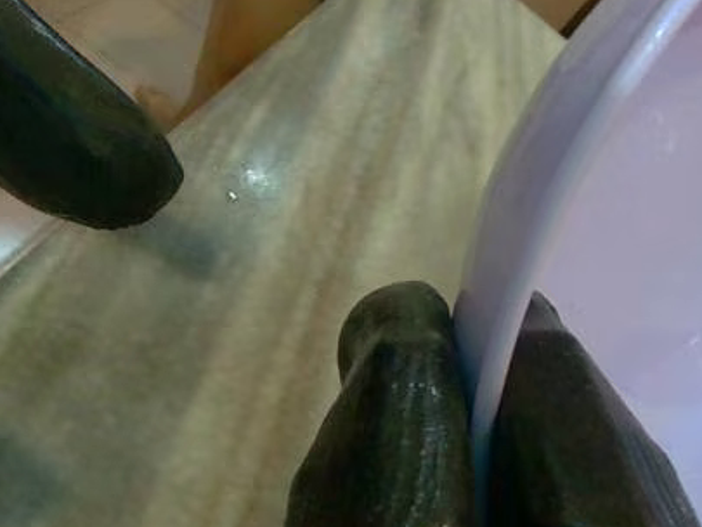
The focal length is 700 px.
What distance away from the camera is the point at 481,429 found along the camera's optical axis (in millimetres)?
66

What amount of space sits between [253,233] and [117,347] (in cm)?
5.4

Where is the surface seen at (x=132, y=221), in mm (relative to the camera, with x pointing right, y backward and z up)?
(-30, -102, 6)

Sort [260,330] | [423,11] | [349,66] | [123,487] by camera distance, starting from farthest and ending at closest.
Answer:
[423,11]
[349,66]
[260,330]
[123,487]

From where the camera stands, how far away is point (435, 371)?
0.068m

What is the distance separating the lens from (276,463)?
0.495 ft

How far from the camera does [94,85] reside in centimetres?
9.7

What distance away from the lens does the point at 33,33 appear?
9.3 cm

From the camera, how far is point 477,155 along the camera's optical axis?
0.954ft

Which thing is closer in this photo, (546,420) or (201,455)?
(546,420)

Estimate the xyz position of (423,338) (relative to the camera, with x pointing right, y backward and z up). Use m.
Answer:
(0.008, -0.072, -0.008)

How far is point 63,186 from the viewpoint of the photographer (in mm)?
97

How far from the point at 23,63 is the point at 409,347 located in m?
0.061

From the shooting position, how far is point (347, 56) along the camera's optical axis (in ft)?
0.930

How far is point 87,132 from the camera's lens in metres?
0.096

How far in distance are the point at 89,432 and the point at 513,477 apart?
9.9 cm

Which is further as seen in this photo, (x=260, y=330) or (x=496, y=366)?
(x=260, y=330)

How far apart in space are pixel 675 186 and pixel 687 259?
1.6cm

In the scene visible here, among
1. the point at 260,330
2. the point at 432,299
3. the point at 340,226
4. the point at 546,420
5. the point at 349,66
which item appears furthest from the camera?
the point at 349,66

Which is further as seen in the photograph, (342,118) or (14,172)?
(342,118)

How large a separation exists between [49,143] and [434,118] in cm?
21.4

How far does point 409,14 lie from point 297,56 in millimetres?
111

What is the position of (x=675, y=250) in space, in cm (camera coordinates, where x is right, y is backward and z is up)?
(5.6, -11.6, 0.2)
